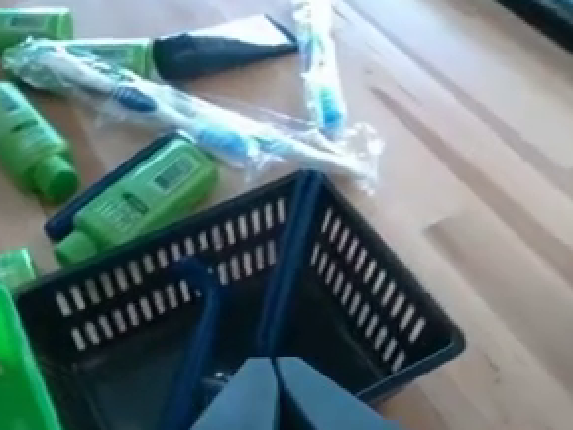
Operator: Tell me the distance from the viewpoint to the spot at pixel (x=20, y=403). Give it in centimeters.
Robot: 27.5
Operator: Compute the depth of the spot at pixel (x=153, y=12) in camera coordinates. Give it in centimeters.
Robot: 49.0
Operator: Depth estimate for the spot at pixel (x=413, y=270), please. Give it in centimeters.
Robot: 33.7
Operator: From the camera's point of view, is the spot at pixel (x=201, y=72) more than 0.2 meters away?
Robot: yes
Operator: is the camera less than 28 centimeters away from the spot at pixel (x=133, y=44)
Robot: no
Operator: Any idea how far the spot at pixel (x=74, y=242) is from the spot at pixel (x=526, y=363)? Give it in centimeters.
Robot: 22.3
